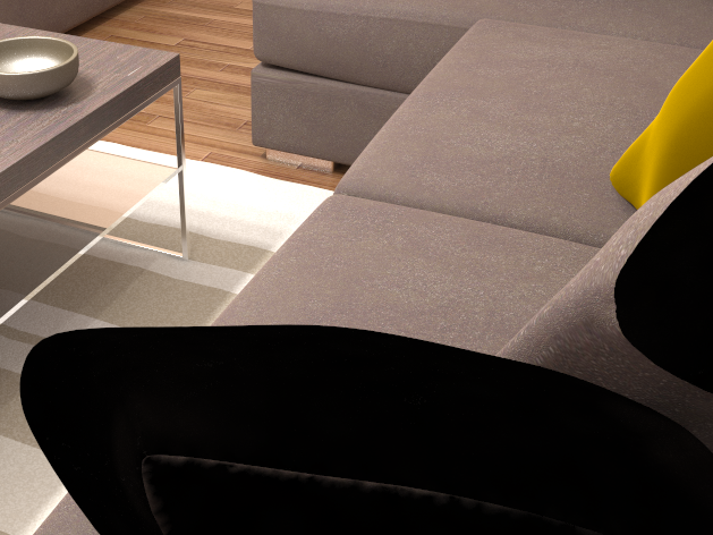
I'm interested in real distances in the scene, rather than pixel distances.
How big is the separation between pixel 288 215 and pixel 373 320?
140 centimetres

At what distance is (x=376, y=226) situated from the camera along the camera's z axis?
1633 mm

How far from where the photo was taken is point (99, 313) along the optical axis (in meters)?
2.33

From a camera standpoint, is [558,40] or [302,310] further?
[558,40]

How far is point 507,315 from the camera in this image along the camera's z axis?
1407mm

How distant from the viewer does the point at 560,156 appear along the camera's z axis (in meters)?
1.83

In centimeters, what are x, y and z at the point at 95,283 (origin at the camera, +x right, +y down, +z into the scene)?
(-64, 4, 243)

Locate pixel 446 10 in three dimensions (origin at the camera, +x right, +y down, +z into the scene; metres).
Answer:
(0.23, -0.66, 2.59)

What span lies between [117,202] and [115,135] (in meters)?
0.98

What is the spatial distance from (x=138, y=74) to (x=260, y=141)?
2.85 feet

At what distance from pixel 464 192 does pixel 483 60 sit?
24.2 inches

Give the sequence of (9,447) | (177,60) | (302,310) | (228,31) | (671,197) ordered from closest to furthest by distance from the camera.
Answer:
(671,197)
(302,310)
(9,447)
(177,60)
(228,31)

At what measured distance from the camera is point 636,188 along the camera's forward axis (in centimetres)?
161

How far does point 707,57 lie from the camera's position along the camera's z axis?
1.43 m

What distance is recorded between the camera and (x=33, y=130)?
1877 mm

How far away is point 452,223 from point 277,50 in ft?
4.36

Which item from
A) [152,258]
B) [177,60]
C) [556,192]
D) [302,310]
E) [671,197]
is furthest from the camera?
[152,258]

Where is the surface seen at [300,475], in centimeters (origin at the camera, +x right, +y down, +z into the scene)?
(-6, 23, 113)

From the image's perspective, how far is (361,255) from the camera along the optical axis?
1.55m

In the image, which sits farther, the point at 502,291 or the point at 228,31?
the point at 228,31

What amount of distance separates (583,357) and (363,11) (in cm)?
188

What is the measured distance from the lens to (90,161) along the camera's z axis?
7.89 feet

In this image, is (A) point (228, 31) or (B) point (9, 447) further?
(A) point (228, 31)
